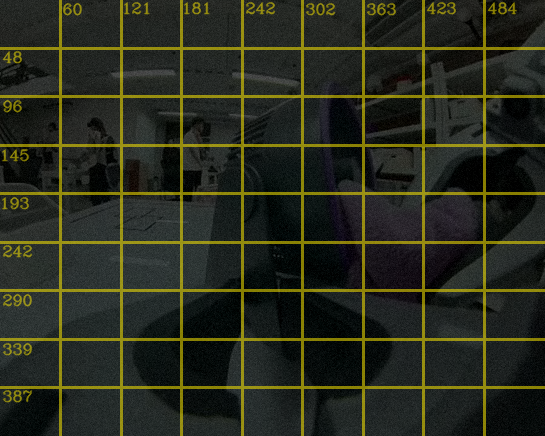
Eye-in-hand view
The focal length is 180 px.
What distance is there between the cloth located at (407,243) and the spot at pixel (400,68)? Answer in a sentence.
From the cloth located at (407,243) to the spot at pixel (400,68) it is 3.3 m.

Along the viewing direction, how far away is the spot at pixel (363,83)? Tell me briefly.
The depth of the spot at pixel (363,83) is 2.8 m.

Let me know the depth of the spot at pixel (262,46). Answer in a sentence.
The z-distance from the camera to the spot at pixel (262,46) is 2.2 m.

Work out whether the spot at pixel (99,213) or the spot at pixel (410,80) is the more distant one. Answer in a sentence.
Of the pair the spot at pixel (99,213) and the spot at pixel (410,80), the one farther out is the spot at pixel (410,80).

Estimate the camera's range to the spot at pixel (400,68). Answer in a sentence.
The spot at pixel (400,68) has a depth from the camera of 1.8 m.

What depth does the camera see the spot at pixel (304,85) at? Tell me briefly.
The spot at pixel (304,85) sits 3.5 m from the camera.

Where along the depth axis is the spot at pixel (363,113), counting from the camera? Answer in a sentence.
The range from the camera to the spot at pixel (363,113) is 2.3 m.

